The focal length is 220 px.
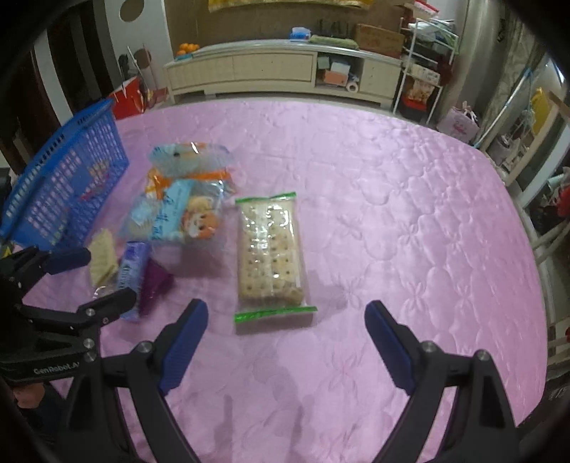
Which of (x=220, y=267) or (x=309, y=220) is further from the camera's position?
(x=309, y=220)

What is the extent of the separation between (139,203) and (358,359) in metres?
0.285

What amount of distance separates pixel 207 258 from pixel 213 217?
0.142ft

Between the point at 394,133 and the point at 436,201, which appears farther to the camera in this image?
the point at 394,133

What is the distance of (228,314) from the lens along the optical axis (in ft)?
0.584

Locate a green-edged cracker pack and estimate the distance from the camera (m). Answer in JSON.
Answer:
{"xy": [271, 256], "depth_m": 0.192}

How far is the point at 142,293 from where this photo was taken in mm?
171

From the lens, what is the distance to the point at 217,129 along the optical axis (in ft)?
1.075

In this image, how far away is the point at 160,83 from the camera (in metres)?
1.406

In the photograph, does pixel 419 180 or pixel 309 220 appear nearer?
pixel 309 220

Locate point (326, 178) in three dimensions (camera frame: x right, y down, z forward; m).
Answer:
(0.050, -0.079, 0.262)

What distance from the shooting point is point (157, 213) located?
0.681 feet

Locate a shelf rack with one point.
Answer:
(424, 71)

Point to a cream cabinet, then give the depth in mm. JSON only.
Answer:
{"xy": [278, 71], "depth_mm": 1138}

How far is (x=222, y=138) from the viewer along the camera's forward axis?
311 millimetres

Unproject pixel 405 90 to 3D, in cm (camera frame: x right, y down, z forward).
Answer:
(82.6, -104.4, 106.6)

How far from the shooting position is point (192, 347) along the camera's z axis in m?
0.085

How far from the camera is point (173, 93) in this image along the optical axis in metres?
1.256

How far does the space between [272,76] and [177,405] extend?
5.373ft

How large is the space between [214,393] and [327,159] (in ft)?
0.986
